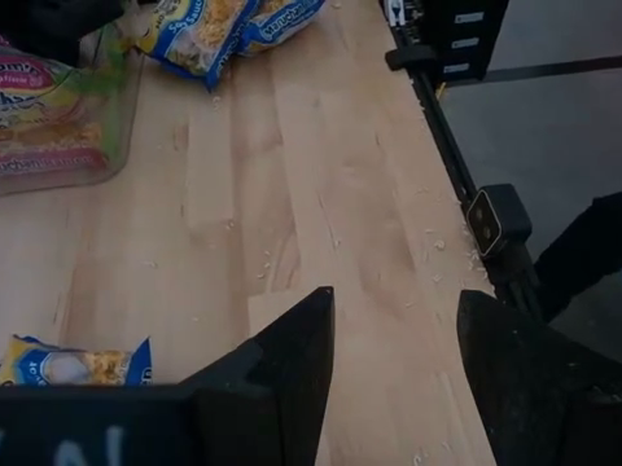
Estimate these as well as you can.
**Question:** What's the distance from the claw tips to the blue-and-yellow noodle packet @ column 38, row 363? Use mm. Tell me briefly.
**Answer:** Estimated at 262 millimetres.

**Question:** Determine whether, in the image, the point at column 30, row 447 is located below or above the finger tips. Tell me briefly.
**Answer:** The point at column 30, row 447 appears below the finger tips in the image.

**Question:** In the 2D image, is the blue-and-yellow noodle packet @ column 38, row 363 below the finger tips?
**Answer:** Yes.

